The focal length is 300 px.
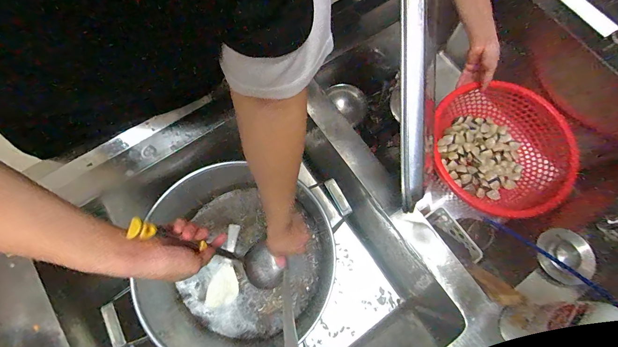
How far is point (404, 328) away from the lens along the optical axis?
691mm

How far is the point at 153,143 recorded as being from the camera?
0.530 meters

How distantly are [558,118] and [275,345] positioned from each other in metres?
0.853

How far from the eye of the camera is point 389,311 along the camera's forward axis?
710 mm

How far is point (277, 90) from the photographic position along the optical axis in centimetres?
29.6

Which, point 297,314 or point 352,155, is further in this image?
point 297,314

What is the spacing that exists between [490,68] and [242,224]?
69.4 cm

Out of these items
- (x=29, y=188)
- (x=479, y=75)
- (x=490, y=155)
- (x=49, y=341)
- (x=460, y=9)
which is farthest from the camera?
(x=490, y=155)

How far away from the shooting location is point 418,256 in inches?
19.31

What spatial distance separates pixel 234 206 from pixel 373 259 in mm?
371

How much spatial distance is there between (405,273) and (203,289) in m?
0.454

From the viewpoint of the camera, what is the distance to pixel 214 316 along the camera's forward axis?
682 mm

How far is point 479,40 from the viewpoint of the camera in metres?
0.666

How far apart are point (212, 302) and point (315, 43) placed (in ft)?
2.039

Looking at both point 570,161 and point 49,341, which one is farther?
point 570,161

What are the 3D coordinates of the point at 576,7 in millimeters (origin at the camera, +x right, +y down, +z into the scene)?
(603, -374, 676)

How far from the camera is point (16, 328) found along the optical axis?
0.439 metres

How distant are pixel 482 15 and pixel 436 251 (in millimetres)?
506

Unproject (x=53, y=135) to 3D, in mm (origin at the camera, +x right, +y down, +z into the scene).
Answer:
(-352, -52, 414)

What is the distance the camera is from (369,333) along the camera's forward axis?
0.708 m

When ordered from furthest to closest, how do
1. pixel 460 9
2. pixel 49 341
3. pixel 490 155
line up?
pixel 490 155, pixel 460 9, pixel 49 341

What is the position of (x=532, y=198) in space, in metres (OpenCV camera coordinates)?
(0.564, 0.063, 0.757)
